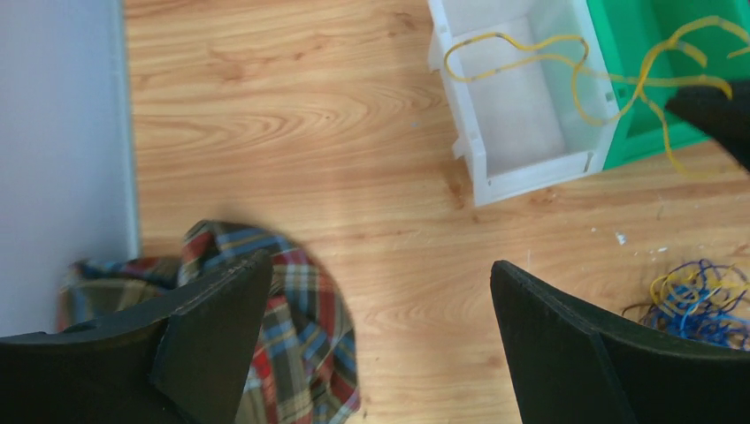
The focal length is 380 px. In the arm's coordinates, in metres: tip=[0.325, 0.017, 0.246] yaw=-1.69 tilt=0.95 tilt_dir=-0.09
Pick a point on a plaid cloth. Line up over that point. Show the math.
Plaid cloth: pixel (301, 384)
Going straight down, the gripper lands at: (391, 252)
Error right in the image: about -0.071 m
Error up in the image: about -0.107 m
Image right, in the arm's axes = (cos(yaw), sin(yaw)) = (cos(-1.69), sin(-1.69)) = (-0.119, -0.993)
Image up, in the arm's axes = (-sin(yaw), cos(yaw)) = (0.993, -0.119)
Move = error right * image right + error up * image up = -0.071 * (-0.119, -0.993) + (-0.107) * (0.993, -0.119) = (-0.098, 0.083) m
Goal = tip + move = (0.325, 0.017) + (-0.098, 0.083) = (0.227, 0.100) m
Length of the move = sqrt((-0.098)^2 + 0.083^2) = 0.128 m
Lined up before moving (within 0.02 m)? 0.128 >= 0.02, so no
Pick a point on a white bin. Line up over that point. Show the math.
White bin: pixel (530, 147)
Going straight down, the gripper lands at: (391, 252)
Error right in the image: about 0.135 m
Error up in the image: about 0.106 m
Image right, in the arm's axes = (cos(yaw), sin(yaw)) = (cos(-1.69), sin(-1.69)) = (-0.119, -0.993)
Image up, in the arm's axes = (-sin(yaw), cos(yaw)) = (0.993, -0.119)
Move = error right * image right + error up * image up = 0.135 * (-0.119, -0.993) + 0.106 * (0.993, -0.119) = (0.089, -0.147) m
Goal = tip + move = (0.325, 0.017) + (0.089, -0.147) = (0.414, -0.130) m
Length of the move = sqrt(0.089^2 + (-0.147)^2) = 0.172 m
Lined up before moving (within 0.02 m)? 0.172 >= 0.02, so no
